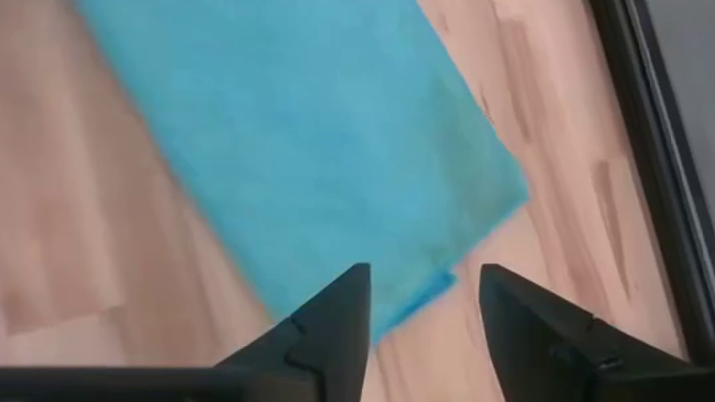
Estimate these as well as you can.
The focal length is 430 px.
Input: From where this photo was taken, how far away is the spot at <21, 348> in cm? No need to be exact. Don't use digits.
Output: Nineteen centimetres.
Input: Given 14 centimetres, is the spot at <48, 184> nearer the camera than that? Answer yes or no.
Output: No.
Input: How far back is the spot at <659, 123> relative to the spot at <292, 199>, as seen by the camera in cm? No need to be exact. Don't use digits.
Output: Eight centimetres.
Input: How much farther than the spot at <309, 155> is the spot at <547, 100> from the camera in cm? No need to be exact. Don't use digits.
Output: Six centimetres.
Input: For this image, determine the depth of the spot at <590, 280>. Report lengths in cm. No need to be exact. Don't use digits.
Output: Thirty centimetres.
